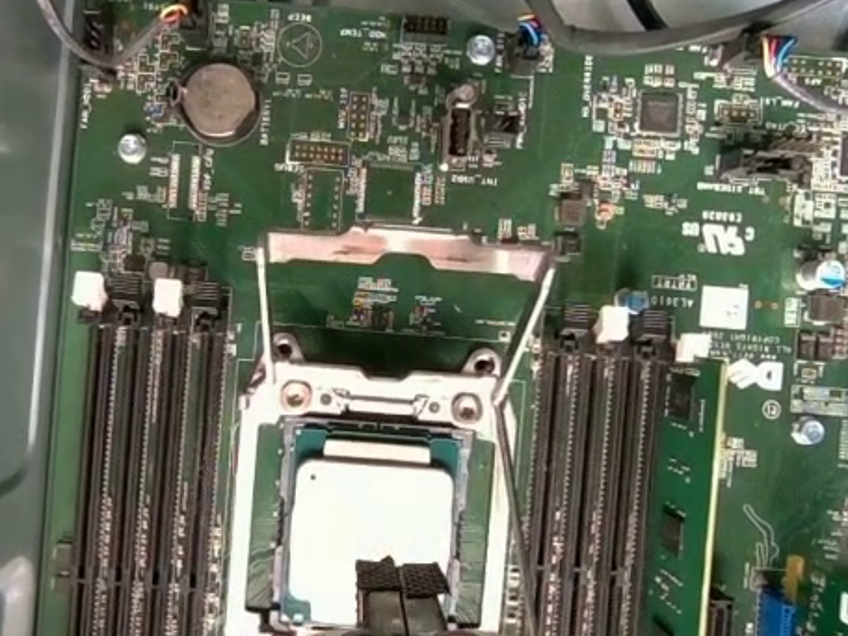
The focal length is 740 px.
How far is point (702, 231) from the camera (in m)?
0.206
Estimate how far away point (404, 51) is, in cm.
20.6
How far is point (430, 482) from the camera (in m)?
0.195
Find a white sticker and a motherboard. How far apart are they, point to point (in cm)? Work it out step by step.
White sticker: pixel (724, 304), depth ≈ 20.5 cm
Motherboard: pixel (389, 253), depth ≈ 19.9 cm
Gap across the image ≈ 9.5 cm
Depth gap = 20.5 - 19.9 = 0.6 cm
Distance = √(gap across the image² + depth gap²) = √(9.5² + 0.6²) = 9.5 cm
